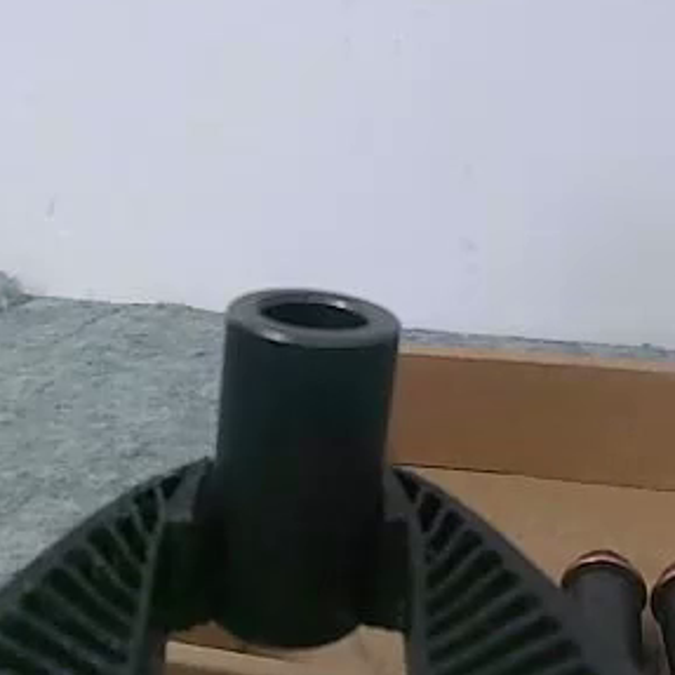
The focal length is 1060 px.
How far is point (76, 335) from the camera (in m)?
0.487
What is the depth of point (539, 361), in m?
0.341
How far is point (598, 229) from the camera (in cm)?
44.7
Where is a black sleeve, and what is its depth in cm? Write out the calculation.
Pixel: (309, 436)
Edges: (287, 645), (312, 291)
Apparent size = sqrt((312 - 287)^2 + (645 - 291)^2) = 355 px
Actual size: about 3.9 cm
Depth = focal length * actual size / apparent size = 1060 * 3.9 / 355 = 11.6 cm
